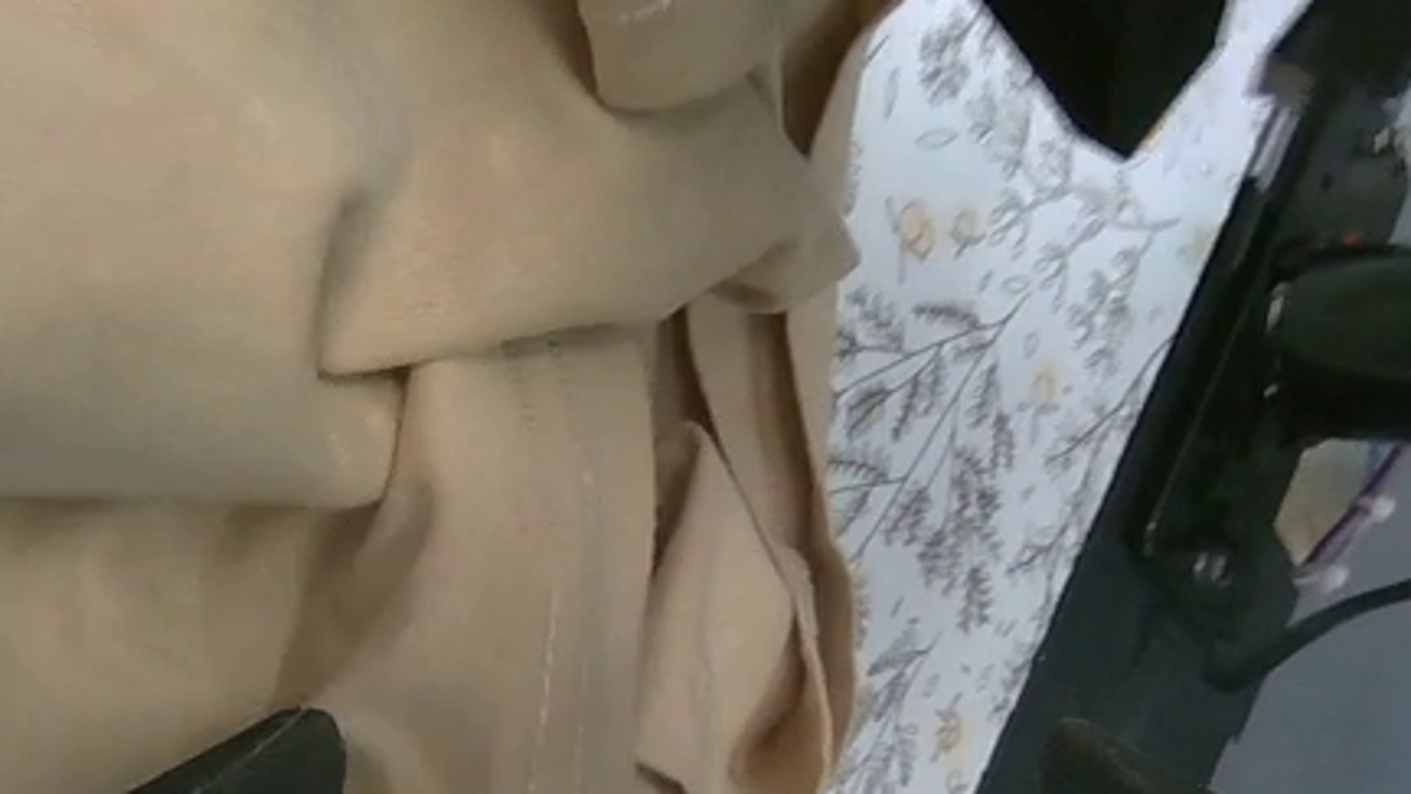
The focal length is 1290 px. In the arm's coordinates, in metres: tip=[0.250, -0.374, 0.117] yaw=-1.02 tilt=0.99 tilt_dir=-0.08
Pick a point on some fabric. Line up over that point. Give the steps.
Fabric: pixel (256, 233)
Where the gripper would land: (571, 709)
Error right in the picture ≈ -0.045 m
Error up in the picture ≈ 0.055 m
Picture right, in the arm's axes = (cos(yaw), sin(yaw)) = (cos(-1.02), sin(-1.02)) = (0.523, -0.852)
Picture up, in the arm's axes = (-sin(yaw), cos(yaw)) = (0.852, 0.523)
Move = error right * picture right + error up * picture up = -0.045 * (0.523, -0.852) + 0.055 * (0.852, 0.523) = (0.023, 0.067) m
Goal = tip + move = (0.250, -0.374) + (0.023, 0.067) = (0.273, -0.307) m
Length of the move = sqrt(0.023^2 + 0.067^2) = 0.071 m
Lined up before the move (within 0.02 m)? 0.071 >= 0.02, so no
